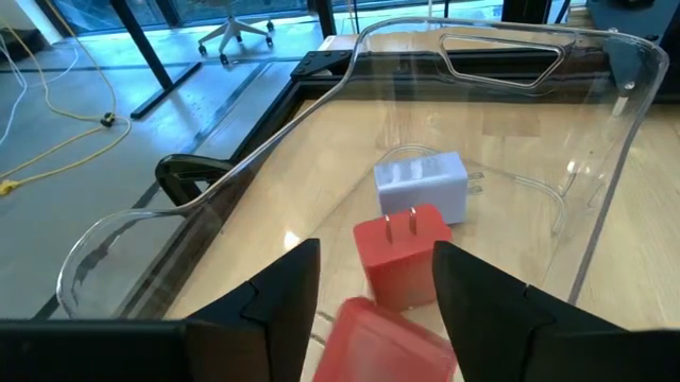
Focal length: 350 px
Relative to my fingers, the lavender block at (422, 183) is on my right.
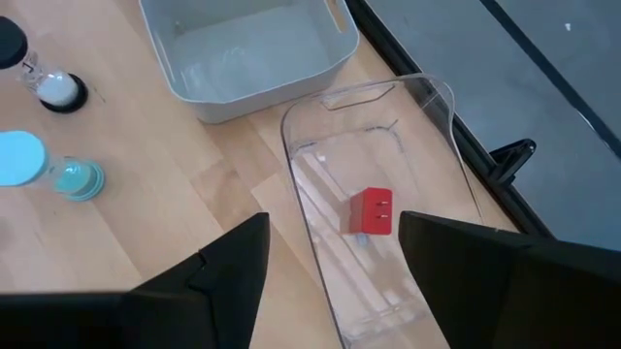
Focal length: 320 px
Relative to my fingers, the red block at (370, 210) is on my right.
